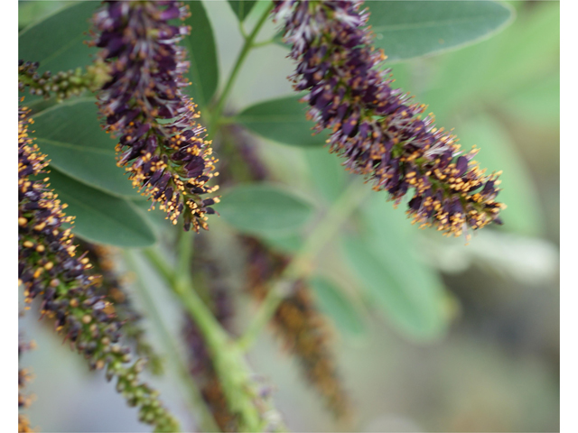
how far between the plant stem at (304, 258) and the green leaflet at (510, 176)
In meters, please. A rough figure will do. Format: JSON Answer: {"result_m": 0.07}
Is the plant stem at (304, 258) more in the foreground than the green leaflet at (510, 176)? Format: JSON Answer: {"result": true}
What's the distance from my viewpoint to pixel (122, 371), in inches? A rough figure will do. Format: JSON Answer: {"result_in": 3}
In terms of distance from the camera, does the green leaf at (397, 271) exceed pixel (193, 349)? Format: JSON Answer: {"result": true}
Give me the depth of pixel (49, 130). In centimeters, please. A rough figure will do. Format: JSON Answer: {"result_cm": 8}
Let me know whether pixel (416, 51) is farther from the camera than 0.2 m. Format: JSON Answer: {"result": false}
